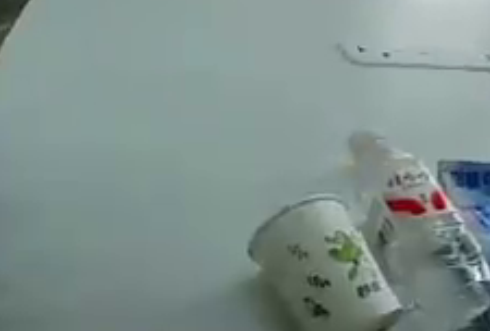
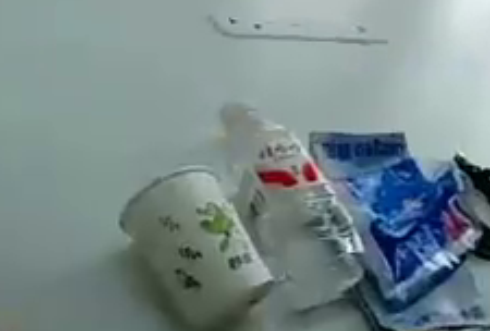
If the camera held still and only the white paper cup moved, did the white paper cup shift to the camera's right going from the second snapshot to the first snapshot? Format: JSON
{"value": "yes"}

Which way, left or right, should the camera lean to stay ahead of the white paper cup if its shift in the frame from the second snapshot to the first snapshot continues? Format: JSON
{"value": "right"}

